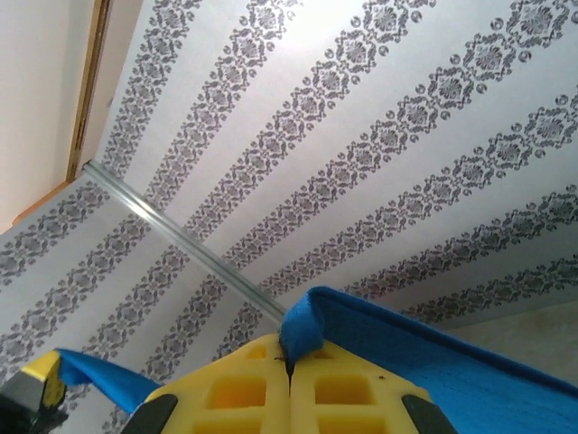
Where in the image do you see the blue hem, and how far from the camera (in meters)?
[307,325], 0.081 meters

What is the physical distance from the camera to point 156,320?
0.883 meters

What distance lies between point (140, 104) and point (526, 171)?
731mm

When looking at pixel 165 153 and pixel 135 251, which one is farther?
pixel 135 251

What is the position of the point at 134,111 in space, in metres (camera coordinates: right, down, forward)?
(-0.337, -0.237, 0.768)

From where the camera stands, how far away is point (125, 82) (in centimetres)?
72.4

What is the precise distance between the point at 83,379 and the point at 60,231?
1.667ft

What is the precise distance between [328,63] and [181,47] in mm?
269

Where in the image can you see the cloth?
(470, 371)

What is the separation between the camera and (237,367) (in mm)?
74

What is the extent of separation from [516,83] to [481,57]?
2.33 inches

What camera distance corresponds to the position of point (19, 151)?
8.491 feet

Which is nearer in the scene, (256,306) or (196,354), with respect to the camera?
(196,354)

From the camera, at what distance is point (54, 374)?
17.47 inches

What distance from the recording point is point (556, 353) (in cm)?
62.2

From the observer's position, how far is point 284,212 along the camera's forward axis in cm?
80.6

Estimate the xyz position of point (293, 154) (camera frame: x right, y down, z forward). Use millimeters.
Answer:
(9, -129, 689)

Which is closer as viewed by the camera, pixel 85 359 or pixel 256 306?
pixel 85 359

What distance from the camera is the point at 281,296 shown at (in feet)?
3.408
